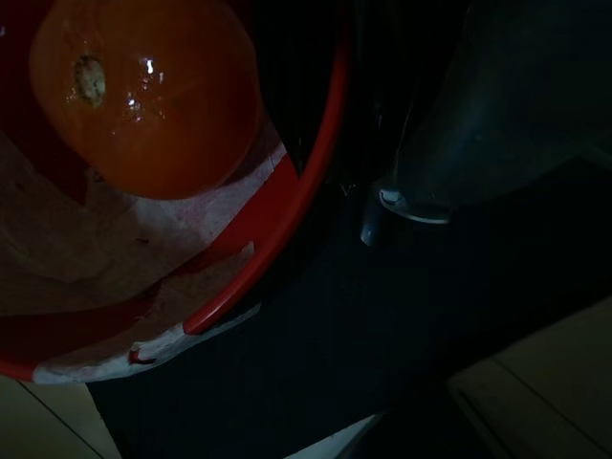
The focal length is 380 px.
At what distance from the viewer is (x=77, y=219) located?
5.70 inches

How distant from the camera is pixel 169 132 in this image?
10.0 centimetres

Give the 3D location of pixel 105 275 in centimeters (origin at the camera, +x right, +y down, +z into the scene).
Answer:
(-7.3, 1.5, 13.8)

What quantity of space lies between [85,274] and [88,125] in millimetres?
60

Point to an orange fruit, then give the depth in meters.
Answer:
(143, 95), 0.096 meters

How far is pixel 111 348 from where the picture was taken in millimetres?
93

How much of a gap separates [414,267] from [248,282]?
1.816 feet

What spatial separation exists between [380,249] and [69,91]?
52.9cm

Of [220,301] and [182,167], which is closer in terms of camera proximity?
[220,301]

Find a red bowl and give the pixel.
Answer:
[277, 220]

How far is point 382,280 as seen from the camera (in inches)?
23.41

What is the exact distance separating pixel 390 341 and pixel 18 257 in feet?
1.792

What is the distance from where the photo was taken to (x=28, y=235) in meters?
0.133

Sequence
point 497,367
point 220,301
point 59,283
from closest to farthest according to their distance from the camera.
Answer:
1. point 220,301
2. point 59,283
3. point 497,367

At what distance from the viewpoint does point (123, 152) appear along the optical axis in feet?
0.337

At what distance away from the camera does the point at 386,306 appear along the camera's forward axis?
0.595 m

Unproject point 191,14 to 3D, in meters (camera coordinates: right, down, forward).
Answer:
(-0.028, -0.055, 0.093)

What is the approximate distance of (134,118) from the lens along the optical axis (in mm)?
98

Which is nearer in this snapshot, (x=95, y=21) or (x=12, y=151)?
(x=95, y=21)
